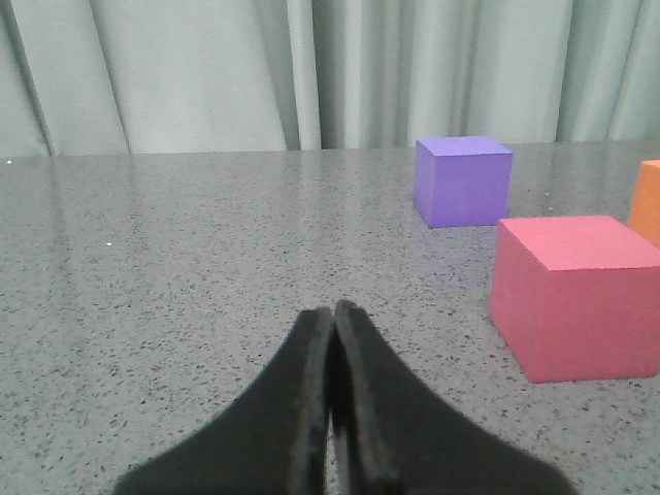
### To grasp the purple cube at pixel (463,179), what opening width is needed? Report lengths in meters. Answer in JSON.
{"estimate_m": 0.08}

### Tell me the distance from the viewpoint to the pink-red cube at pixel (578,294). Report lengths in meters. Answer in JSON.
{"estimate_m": 0.22}

